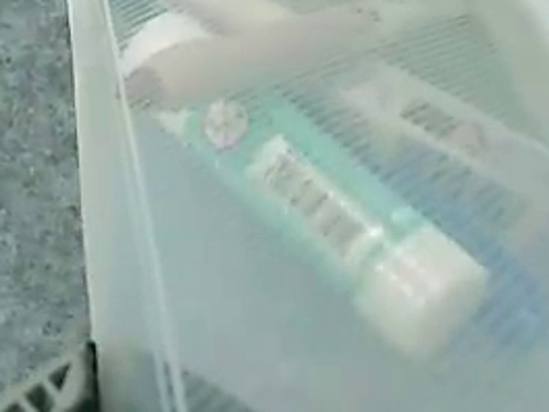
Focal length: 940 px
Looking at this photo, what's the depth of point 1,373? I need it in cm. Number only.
23.0
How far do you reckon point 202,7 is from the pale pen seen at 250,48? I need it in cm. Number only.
1.6
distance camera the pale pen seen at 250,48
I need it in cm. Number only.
22.2
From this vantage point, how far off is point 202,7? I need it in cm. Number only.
22.5
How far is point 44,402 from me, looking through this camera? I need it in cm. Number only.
12.1
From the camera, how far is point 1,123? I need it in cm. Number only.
23.2
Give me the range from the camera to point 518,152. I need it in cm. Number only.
23.9
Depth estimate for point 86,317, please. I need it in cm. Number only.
23.6
